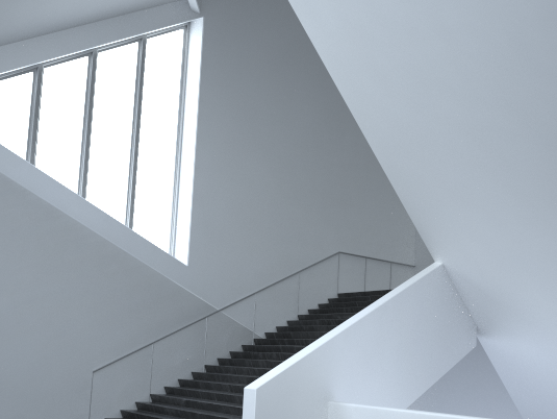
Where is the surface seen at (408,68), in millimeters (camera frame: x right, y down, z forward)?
(1848, -2002, 13230)

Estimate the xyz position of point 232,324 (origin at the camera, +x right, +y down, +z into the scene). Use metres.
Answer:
(-1.08, 2.70, 21.59)

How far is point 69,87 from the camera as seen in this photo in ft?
64.3

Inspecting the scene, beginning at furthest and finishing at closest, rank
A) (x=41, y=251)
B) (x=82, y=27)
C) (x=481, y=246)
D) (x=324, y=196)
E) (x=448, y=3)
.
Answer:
1. (x=324, y=196)
2. (x=82, y=27)
3. (x=41, y=251)
4. (x=481, y=246)
5. (x=448, y=3)

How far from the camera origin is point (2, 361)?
17.3 metres

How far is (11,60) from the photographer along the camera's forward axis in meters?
18.0

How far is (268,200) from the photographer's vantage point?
22779 millimetres

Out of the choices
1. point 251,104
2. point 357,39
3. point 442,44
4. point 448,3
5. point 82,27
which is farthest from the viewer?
point 251,104

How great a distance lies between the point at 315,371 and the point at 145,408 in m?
6.18

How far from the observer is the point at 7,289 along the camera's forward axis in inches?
689

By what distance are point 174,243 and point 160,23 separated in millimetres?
4961

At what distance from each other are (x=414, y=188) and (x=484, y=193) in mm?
1931

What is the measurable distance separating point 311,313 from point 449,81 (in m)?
11.6

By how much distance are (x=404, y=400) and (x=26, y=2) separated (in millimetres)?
9983

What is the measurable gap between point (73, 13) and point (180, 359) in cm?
772

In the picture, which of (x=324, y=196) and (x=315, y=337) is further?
(x=324, y=196)

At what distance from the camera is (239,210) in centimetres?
2206

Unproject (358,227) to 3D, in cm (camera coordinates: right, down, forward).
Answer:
(218, 50, 2521)

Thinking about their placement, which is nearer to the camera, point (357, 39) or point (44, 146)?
point (357, 39)

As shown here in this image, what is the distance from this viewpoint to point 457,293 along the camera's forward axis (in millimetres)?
18198

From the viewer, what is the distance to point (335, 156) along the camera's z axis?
24.8 m

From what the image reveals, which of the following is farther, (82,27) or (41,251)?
(82,27)

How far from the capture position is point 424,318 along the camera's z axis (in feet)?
55.8
